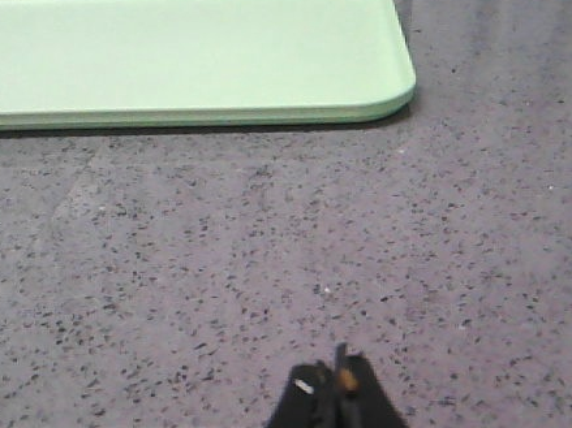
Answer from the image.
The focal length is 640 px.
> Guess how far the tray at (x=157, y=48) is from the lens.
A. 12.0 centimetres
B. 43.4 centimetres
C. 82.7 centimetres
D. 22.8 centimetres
B
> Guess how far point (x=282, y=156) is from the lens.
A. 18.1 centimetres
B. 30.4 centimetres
B
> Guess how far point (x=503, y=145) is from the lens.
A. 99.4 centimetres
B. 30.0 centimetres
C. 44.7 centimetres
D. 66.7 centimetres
B
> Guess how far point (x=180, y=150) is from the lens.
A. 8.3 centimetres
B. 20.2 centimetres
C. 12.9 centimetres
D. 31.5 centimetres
D
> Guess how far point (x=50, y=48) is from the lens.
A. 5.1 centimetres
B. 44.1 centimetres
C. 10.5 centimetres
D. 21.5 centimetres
B
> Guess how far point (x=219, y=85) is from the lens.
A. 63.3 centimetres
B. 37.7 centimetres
B
